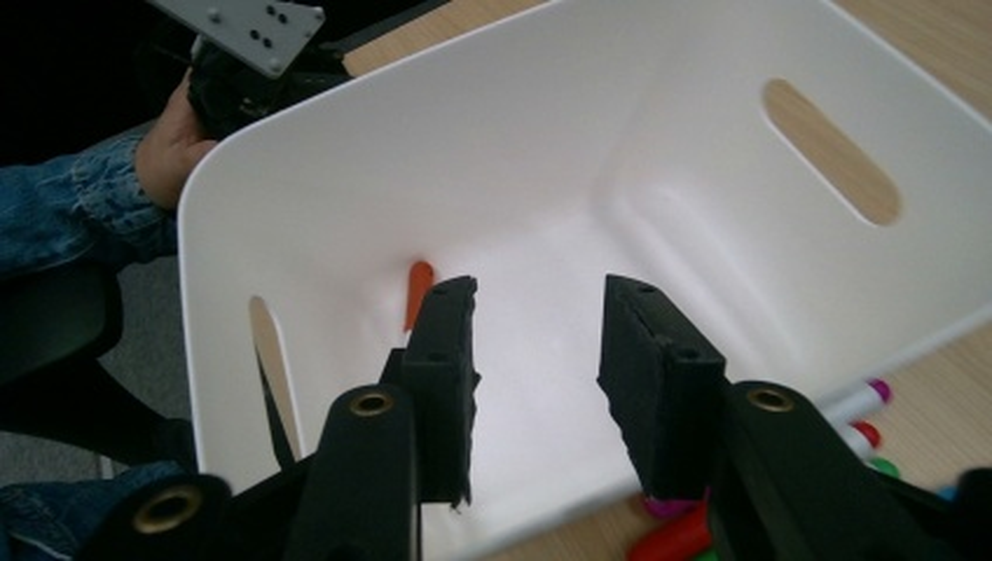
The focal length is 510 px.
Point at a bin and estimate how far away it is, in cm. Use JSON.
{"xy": [527, 129], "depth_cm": 25.7}
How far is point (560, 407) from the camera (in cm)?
27.3
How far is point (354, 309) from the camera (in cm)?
29.4
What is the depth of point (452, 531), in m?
0.26
